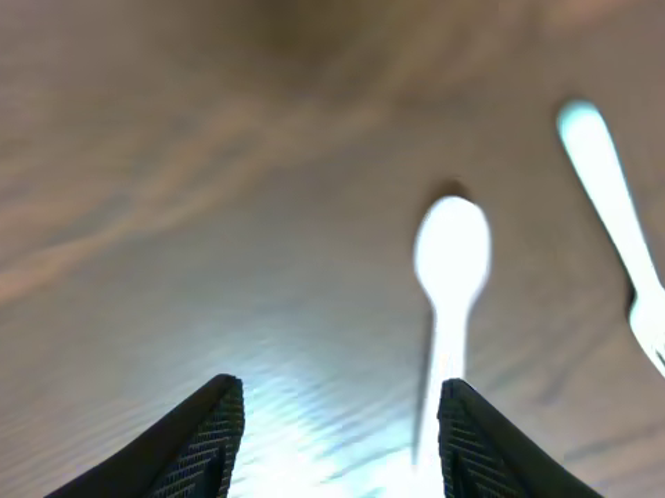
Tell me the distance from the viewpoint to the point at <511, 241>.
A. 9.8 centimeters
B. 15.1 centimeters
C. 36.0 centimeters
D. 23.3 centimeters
D

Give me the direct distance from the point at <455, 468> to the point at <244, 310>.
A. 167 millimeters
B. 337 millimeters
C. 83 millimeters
A

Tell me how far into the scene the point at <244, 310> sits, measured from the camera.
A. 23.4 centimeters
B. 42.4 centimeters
A

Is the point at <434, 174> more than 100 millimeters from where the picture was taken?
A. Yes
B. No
A

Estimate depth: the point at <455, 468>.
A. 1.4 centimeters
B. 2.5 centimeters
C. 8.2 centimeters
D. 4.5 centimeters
C

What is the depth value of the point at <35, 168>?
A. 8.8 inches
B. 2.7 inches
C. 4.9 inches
A

